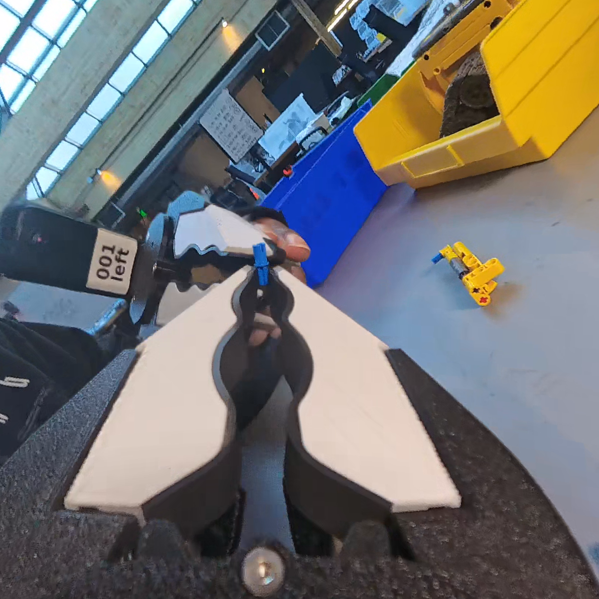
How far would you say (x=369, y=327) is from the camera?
0.334 meters

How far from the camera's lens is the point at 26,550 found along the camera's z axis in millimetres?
53

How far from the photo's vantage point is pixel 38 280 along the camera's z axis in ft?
0.737

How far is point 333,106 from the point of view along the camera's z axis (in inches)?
91.85

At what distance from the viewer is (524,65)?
30.0cm

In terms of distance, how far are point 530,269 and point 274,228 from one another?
15.2 centimetres

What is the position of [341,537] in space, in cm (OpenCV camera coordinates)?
(0.7, 4.3, 7.2)

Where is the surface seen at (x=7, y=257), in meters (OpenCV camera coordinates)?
(-0.162, -0.023, 0.211)

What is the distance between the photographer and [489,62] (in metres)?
0.292

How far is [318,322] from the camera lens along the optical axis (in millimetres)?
105

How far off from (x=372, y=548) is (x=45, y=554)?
4.6cm

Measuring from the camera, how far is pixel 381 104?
0.483m

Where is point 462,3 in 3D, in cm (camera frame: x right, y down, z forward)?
(14.7, -27.3, 39.4)

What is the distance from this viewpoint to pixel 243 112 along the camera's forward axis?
222.8 centimetres
